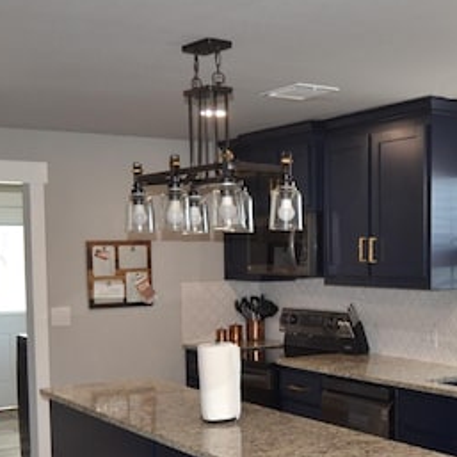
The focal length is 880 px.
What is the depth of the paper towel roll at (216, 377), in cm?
323.8
